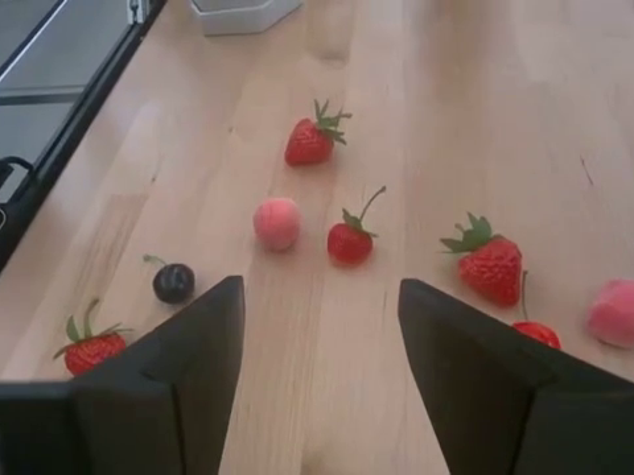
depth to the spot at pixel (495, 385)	3in
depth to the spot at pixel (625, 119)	12in
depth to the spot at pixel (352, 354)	9in
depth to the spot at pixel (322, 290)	10in
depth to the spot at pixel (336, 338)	9in
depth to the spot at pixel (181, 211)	12in
